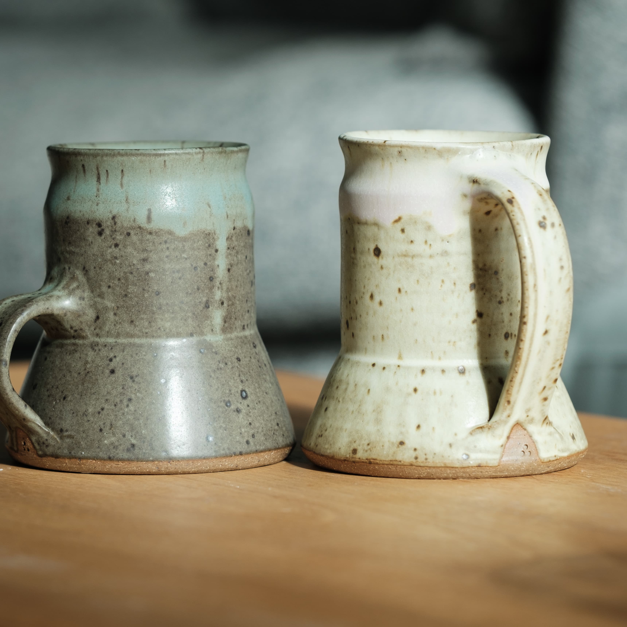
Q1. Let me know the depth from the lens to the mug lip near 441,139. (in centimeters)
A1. It's 62.9 centimeters away.

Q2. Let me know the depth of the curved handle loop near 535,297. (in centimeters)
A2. It's 56.0 centimeters away.

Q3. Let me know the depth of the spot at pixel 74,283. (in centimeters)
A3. It's 59.6 centimeters away.

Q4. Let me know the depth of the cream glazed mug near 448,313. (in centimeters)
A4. It's 58.1 centimeters away.

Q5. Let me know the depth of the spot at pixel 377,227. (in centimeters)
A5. It's 58.6 centimeters away.

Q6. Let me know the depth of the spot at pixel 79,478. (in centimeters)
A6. It's 58.5 centimeters away.

